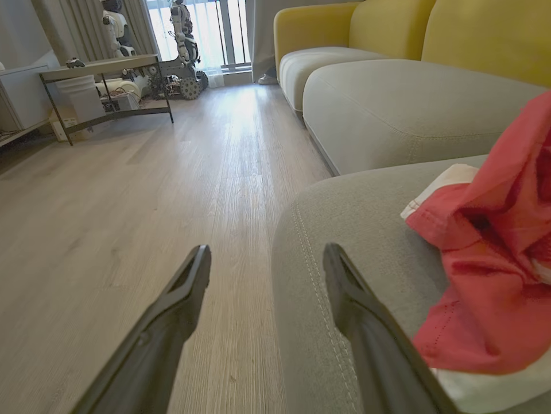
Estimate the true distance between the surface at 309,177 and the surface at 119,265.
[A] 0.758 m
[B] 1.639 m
[A]
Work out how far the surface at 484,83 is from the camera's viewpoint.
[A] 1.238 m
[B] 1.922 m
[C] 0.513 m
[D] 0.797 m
[D]
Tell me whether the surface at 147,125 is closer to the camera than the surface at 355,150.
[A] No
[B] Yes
[A]
